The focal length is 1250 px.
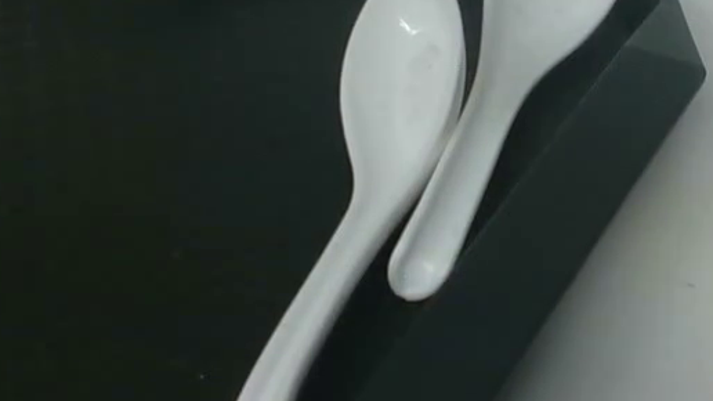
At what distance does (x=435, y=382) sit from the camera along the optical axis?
0.275m

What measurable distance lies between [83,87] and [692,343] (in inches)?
8.31

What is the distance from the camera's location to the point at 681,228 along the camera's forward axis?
34.5cm

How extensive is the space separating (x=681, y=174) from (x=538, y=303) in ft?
0.313

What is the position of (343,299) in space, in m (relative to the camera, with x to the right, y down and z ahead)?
(-0.003, 0.025, 0.314)

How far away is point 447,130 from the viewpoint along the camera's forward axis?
0.357 metres

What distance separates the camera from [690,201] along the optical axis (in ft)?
1.155

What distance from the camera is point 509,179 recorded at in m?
0.347

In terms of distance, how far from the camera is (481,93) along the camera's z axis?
0.365m

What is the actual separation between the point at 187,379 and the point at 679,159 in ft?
0.514

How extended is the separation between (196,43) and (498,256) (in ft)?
0.543

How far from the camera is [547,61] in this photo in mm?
376

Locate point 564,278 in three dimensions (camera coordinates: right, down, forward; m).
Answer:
(0.049, 0.019, 0.293)

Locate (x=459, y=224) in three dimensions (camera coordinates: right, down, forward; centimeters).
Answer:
(2.7, 0.6, 33.1)

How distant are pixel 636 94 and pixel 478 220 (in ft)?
0.181

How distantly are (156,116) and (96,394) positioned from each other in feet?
0.361

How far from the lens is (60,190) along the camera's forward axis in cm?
37.7

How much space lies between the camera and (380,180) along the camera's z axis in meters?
0.348
